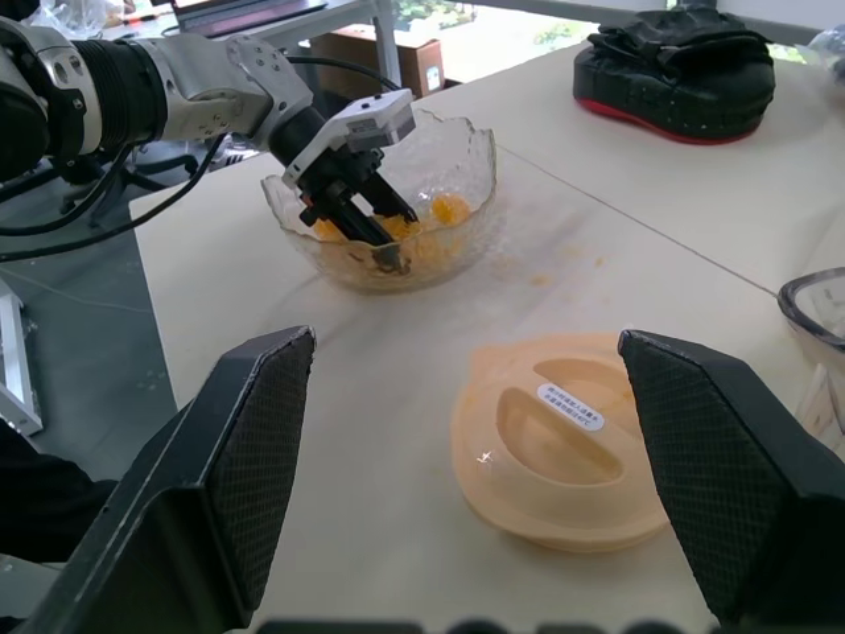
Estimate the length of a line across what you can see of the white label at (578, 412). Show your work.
Actual size: about 3.7 cm
Endpoints: (540, 387), (601, 427)
Size in pixels = sqrt((601 - 540)^2 + (427 - 387)^2) = 73 px
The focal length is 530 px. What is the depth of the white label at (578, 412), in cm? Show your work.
Depth = focal length * actual size / size in pixels = 530 * 3.7 / 73 = 26.9 cm
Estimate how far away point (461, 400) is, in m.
0.297
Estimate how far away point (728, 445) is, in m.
0.068
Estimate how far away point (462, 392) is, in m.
0.303
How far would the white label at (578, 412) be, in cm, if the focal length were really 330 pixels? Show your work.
Depth = focal length * actual size / size in pixels = 330 * 3.7 / 73 = 16.7 cm
